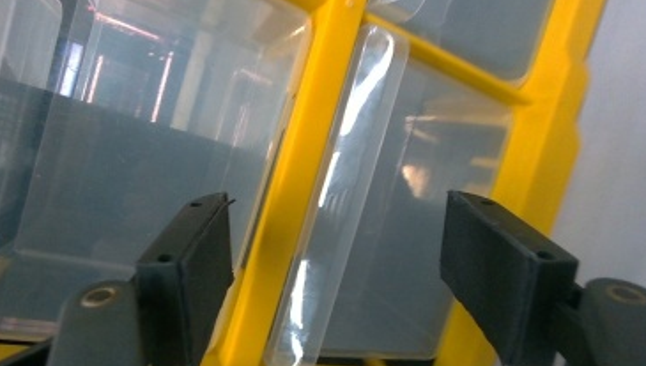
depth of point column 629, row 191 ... 141 mm.
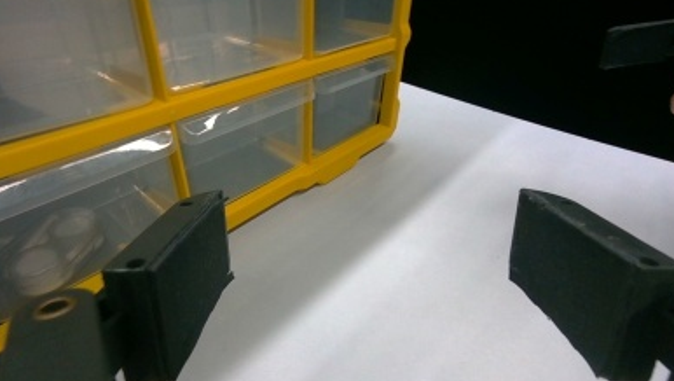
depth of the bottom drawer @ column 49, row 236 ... 201 mm.
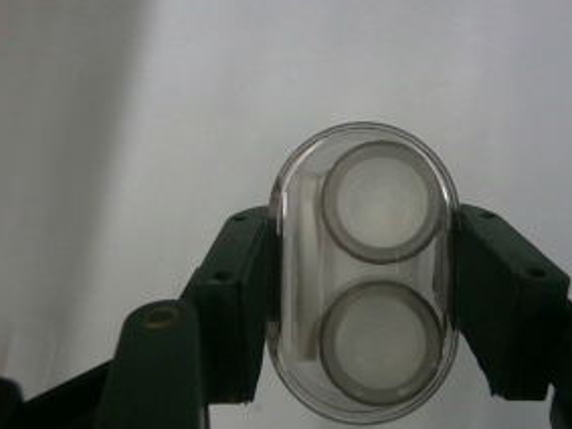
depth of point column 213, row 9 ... 166 mm.
